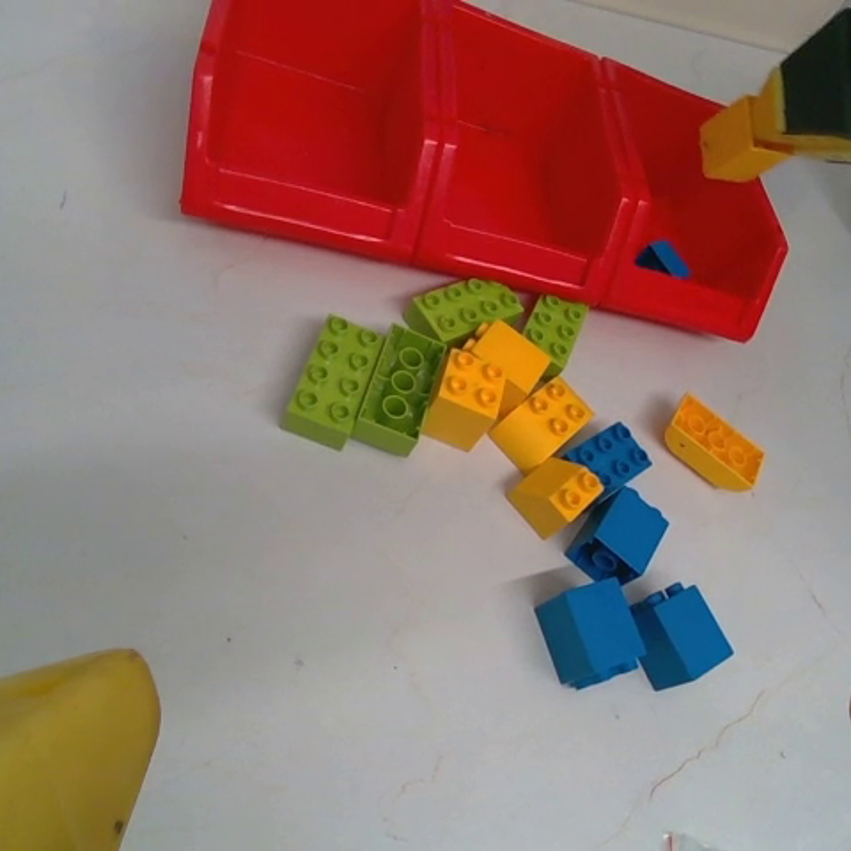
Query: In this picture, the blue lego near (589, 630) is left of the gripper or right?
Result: Right.
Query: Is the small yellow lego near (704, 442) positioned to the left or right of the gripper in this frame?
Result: Right.
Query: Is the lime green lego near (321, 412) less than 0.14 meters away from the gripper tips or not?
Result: No.
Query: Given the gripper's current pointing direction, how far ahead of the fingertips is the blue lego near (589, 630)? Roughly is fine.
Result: 0.18 meters.
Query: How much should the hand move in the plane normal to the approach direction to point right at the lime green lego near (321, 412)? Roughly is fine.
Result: Left 0.08 meters; down 0.06 meters.
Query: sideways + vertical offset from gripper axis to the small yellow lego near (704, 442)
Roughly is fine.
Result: Right 0.13 meters; down 0.12 meters.
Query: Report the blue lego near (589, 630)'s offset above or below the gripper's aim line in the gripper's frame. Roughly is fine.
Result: Down 0.15 meters.
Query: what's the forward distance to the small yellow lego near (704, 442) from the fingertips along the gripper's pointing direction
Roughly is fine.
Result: 0.31 meters.
